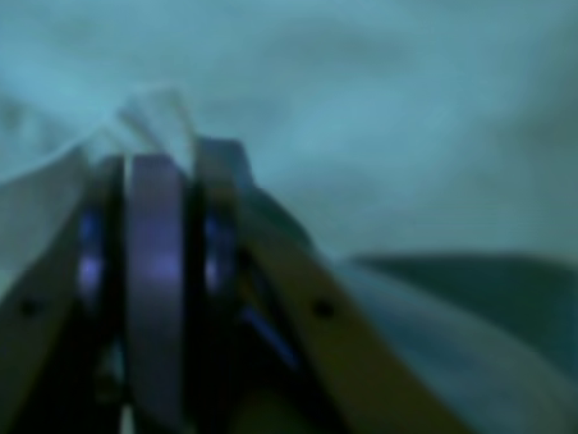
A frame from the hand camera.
> How much greater is the camera distance to point 242,49 than to point 7,368?
6.6 centimeters.
> How much greater is the camera distance to point 320,178 than to point 301,416?
5.5 centimeters.
> What's the camera's distance to point 247,76?
13.6 centimeters.
> Point 288,105: more than 6 centimeters from the lens or not?
Yes.
> At what distance from the camera does point 505,181 appear?
13.3 centimeters.
> Determine the distance from point 320,178 to point 247,76.
2.4 centimeters.
